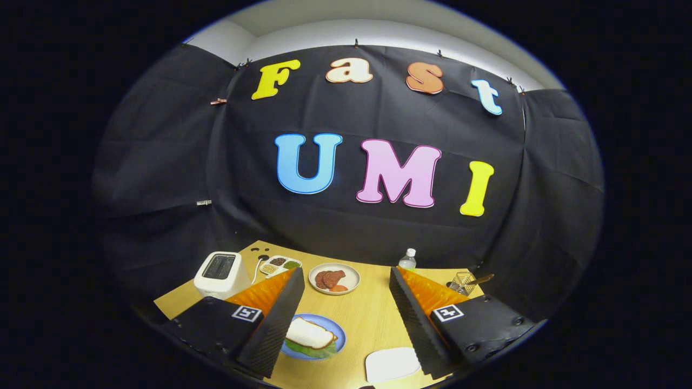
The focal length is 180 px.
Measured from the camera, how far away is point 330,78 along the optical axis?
0.677 m

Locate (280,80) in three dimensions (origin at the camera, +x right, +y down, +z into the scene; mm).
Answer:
(-393, -772, 696)

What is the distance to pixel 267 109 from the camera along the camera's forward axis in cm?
75.2

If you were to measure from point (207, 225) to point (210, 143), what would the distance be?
582 millimetres

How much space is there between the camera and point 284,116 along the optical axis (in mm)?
750

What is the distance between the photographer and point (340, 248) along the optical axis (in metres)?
0.858

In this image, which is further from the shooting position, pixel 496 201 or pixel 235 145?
pixel 235 145

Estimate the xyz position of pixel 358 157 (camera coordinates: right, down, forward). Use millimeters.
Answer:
(33, -219, 747)

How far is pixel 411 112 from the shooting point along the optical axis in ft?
2.187

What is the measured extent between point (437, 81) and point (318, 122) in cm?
65.1

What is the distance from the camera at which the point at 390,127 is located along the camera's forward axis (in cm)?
69.7

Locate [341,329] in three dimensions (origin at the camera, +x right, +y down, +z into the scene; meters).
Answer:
(-0.025, 0.400, 0.359)

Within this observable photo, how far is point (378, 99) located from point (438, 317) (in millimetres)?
862

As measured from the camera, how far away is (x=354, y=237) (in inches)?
32.73

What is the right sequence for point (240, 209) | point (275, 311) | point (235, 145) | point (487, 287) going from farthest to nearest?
point (240, 209), point (235, 145), point (487, 287), point (275, 311)

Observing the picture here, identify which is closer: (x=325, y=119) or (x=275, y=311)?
(x=275, y=311)

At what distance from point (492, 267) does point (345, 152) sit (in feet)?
3.680

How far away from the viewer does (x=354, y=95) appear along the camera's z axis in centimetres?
68.4

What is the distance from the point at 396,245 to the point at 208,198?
3.758 ft

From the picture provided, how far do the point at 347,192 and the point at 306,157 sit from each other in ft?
0.880

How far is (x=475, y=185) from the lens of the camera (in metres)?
0.698

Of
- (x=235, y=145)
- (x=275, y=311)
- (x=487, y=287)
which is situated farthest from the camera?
(x=235, y=145)

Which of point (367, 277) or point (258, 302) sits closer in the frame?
point (258, 302)
